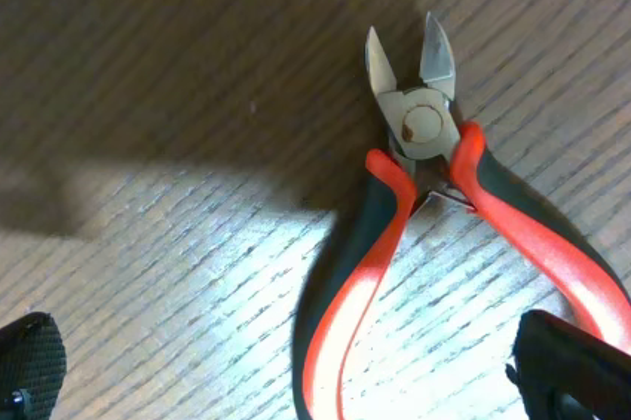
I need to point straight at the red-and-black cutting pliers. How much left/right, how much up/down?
right: 3.3 cm; up: 3.5 cm
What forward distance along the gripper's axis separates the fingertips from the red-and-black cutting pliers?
approximately 2.7 cm
